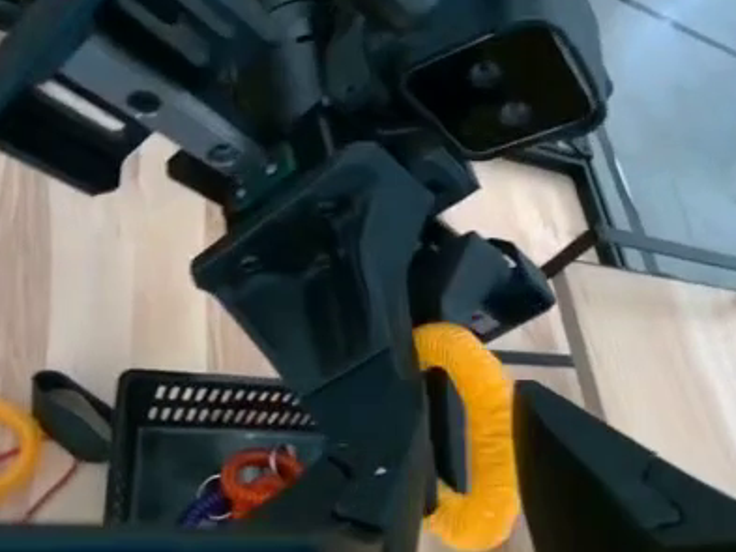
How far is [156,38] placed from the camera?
131 millimetres

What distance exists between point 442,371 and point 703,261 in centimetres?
30.0

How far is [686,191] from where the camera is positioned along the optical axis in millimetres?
2679

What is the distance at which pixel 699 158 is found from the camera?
288.7 centimetres

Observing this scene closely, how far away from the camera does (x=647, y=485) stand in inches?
2.49

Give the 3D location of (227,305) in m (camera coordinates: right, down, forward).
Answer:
(-0.036, 0.008, 0.160)

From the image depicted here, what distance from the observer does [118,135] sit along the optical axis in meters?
0.15

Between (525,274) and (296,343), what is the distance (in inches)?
3.65

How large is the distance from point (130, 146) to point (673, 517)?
140 millimetres

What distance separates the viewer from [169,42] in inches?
5.16

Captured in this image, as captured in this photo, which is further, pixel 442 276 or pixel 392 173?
pixel 442 276

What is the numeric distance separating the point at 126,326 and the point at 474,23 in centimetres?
29.8

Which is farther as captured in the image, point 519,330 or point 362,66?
point 519,330

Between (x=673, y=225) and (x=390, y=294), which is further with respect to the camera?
(x=673, y=225)

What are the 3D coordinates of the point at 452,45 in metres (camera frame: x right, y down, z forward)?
(0.022, -0.059, 0.156)

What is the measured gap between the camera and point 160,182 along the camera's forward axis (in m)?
0.44

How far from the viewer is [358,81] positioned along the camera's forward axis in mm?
166

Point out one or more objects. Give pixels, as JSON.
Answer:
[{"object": "black mesh tray", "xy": [197, 436]}]
